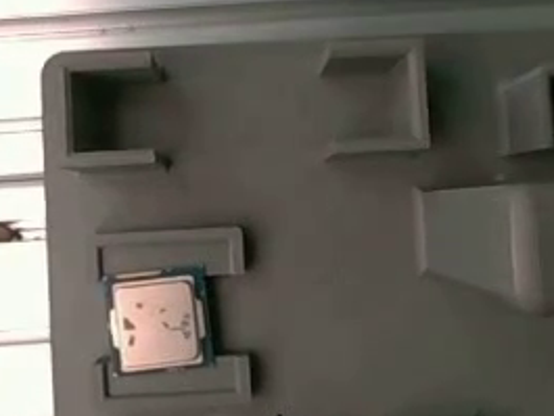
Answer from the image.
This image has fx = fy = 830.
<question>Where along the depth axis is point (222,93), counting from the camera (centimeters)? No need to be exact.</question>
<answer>32 centimeters from the camera.</answer>
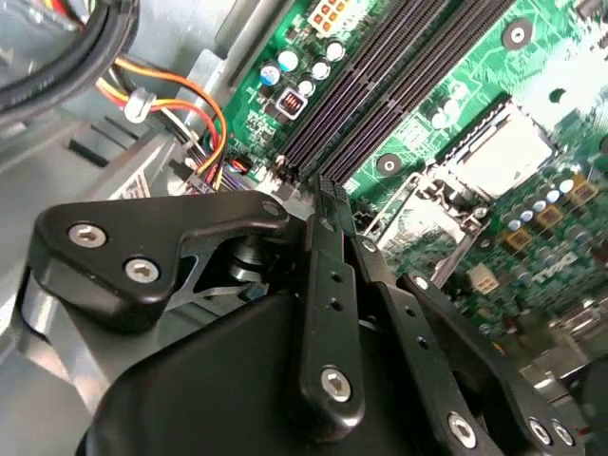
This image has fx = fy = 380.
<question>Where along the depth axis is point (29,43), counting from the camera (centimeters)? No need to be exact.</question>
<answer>12 centimeters from the camera.</answer>
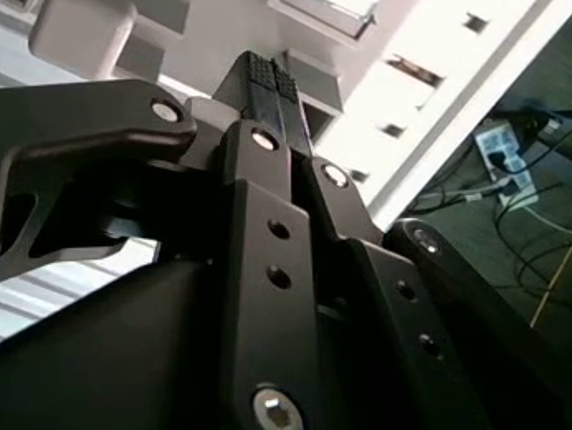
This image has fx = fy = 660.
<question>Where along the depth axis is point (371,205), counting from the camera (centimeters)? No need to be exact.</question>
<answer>45 centimeters from the camera.</answer>
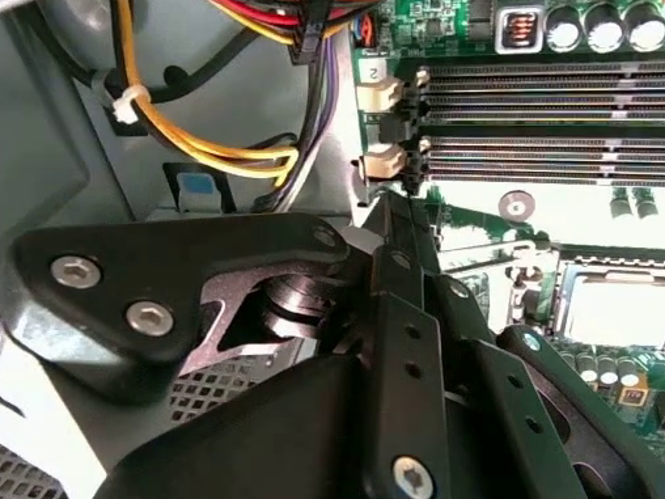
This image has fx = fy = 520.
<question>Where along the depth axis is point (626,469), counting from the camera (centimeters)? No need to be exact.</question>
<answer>9 centimeters from the camera.</answer>
